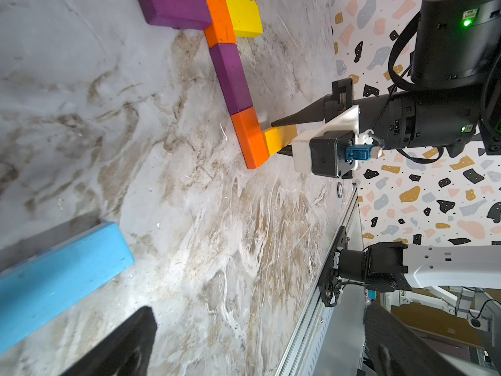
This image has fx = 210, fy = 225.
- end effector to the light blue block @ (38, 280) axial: 11 mm
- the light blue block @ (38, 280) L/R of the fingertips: Left
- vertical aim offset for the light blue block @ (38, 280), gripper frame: Up by 8 mm
